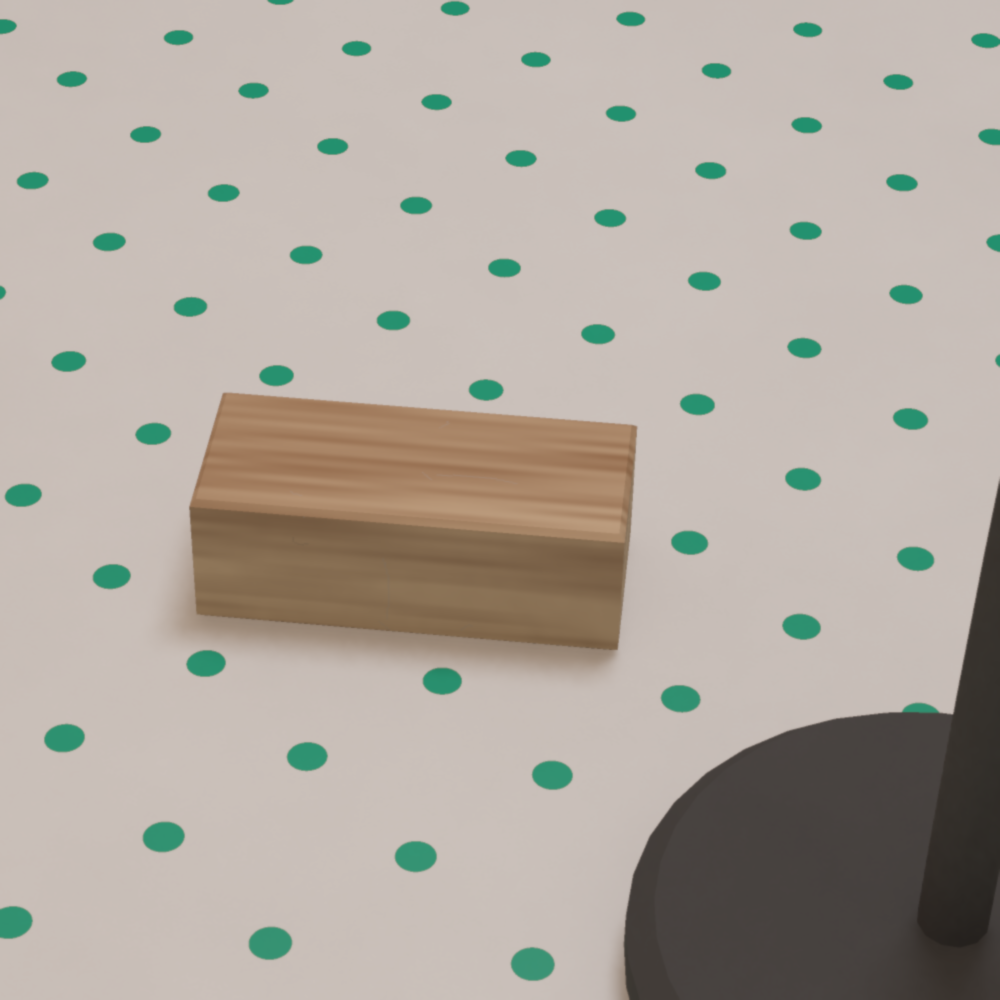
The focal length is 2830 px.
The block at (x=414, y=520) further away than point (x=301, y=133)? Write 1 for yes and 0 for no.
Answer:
0
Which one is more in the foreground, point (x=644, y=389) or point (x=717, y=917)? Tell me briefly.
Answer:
Point (x=717, y=917), it seems.
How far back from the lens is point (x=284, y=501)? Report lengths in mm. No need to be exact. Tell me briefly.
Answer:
Close to 581 millimeters.
